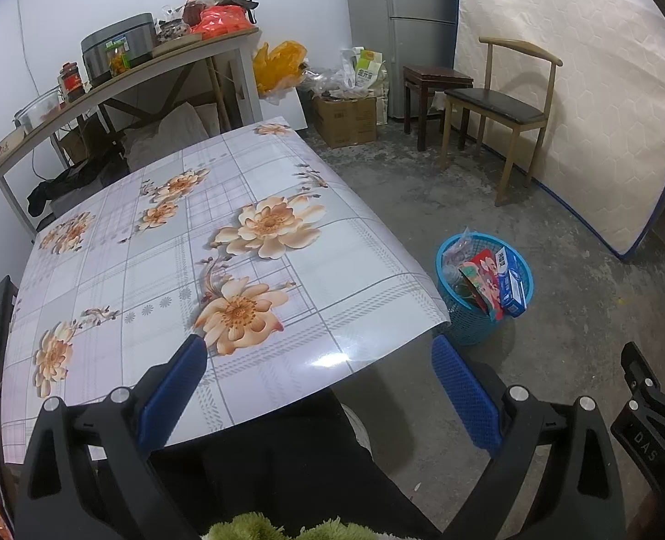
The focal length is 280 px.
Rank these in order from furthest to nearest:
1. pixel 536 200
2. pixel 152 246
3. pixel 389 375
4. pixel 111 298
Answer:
1. pixel 536 200
2. pixel 389 375
3. pixel 152 246
4. pixel 111 298

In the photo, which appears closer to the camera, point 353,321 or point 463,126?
point 353,321

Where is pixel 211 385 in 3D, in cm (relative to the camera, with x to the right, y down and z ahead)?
(-9.7, 9.4, 20.0)

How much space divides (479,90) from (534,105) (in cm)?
34.5

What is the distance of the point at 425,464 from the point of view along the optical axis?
518 millimetres

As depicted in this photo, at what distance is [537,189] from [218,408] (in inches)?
64.14

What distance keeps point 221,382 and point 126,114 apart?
2037mm

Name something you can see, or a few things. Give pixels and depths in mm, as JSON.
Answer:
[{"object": "table", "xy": [273, 188], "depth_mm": 383}]

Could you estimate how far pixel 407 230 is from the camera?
101.7cm

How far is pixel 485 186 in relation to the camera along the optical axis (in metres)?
1.191

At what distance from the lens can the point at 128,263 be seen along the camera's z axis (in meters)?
0.311

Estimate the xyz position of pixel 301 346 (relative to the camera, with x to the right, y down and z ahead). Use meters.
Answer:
(-0.024, 0.062, 0.220)

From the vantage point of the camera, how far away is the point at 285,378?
203 mm

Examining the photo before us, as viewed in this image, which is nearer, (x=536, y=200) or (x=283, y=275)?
(x=283, y=275)

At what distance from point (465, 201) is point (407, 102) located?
31.69 inches

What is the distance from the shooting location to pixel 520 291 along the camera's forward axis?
502 millimetres

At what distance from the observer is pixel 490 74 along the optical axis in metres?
1.004

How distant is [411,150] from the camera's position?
1448 millimetres
